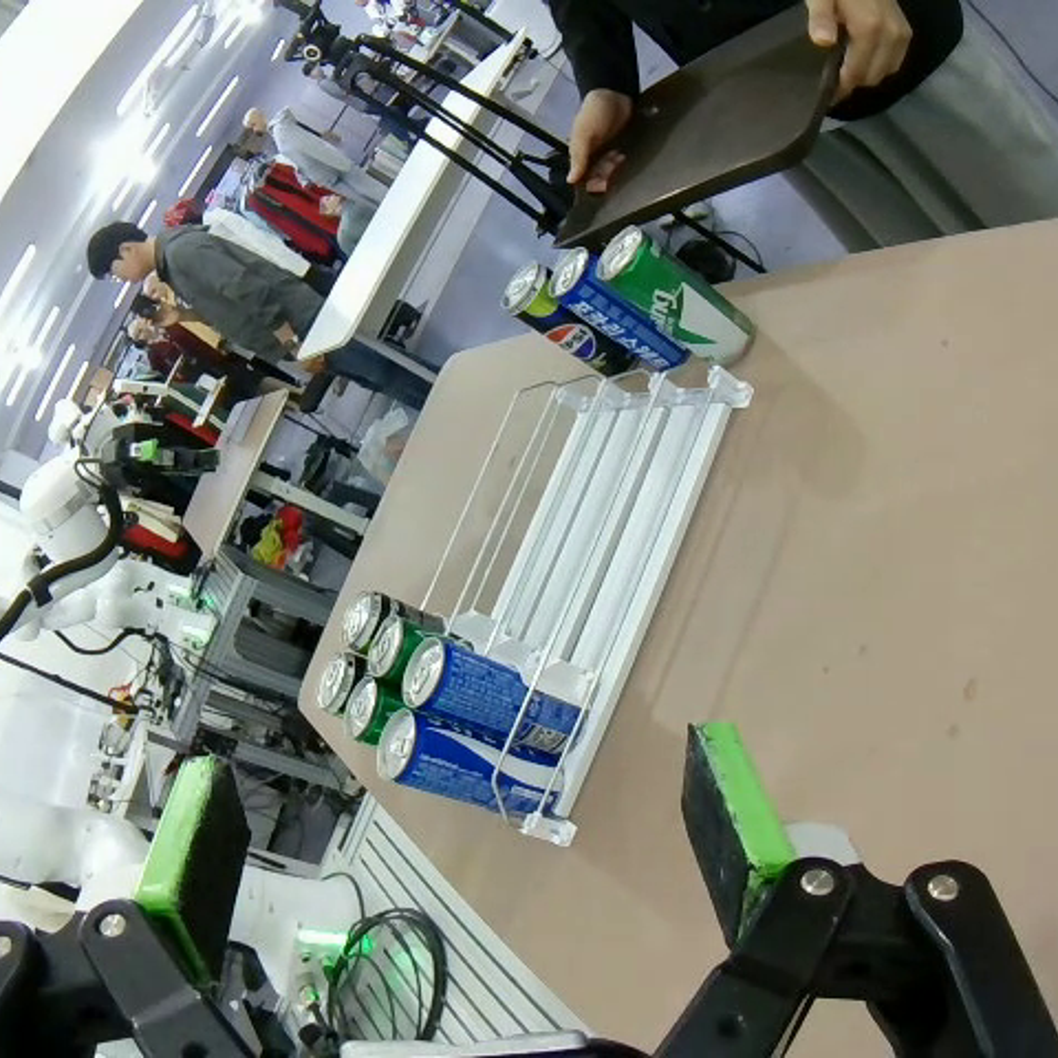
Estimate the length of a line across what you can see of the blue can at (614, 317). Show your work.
Actual span ~ 13.8 cm
Edge pixels: (557, 260), (666, 369)
Apparent span = sqrt((666 - 557)**2 + (369 - 260)**2) = 154 px
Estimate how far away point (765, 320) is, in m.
0.612
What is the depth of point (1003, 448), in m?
0.388
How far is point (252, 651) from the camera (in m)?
2.898
